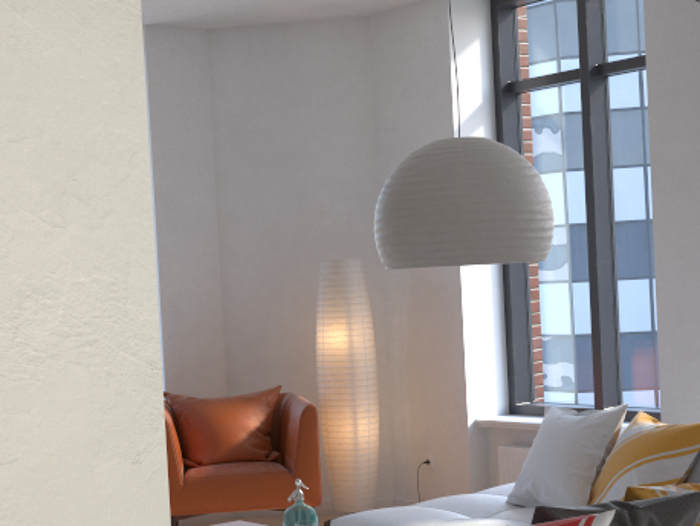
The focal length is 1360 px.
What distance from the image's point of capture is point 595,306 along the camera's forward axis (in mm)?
7463

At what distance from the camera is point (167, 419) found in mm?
6979

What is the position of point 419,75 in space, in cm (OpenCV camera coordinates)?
(39, -107, 794)

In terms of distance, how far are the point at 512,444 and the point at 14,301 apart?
6938 mm

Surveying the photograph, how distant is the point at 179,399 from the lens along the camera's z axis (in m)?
7.47

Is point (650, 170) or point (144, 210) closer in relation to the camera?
point (144, 210)

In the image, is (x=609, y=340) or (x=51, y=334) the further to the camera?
(x=609, y=340)

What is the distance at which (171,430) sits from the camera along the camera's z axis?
6.98 meters

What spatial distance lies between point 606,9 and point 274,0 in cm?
179

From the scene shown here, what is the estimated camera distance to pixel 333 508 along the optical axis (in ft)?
25.7

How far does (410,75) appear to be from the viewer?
315 inches

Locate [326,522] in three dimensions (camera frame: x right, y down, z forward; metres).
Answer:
(-0.14, 1.52, 7.90)

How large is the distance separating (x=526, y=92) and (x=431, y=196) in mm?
3722

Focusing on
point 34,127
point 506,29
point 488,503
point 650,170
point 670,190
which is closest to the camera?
point 34,127

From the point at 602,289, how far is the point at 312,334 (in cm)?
179

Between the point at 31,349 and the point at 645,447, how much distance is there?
15.4 feet

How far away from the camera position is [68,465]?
36.6 inches

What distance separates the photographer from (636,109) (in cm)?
738

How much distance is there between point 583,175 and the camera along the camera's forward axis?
7.66 m

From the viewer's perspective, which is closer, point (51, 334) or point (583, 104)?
point (51, 334)

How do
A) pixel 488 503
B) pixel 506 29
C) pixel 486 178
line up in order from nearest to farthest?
pixel 486 178, pixel 488 503, pixel 506 29

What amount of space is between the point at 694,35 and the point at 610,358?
6.03ft

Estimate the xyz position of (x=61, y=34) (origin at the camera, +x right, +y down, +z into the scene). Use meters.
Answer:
(-0.20, -0.16, 0.94)
